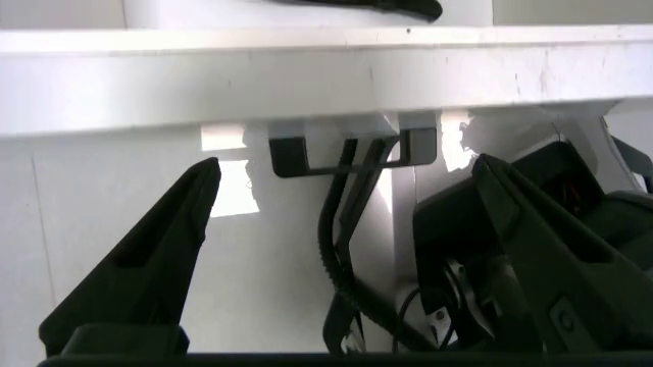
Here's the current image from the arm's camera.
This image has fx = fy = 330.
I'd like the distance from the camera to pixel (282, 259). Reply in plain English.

Estimated at 26.5 in.

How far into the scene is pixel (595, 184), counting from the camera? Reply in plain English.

The camera is 18.3 in from pixel (595, 184).

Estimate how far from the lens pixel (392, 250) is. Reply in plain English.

The camera is 18.2 in from pixel (392, 250).

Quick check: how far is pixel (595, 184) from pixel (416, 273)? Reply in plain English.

Estimated: 11.0 in.

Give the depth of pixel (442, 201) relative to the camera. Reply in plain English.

Maybe 17.9 in.

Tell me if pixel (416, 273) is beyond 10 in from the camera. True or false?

true

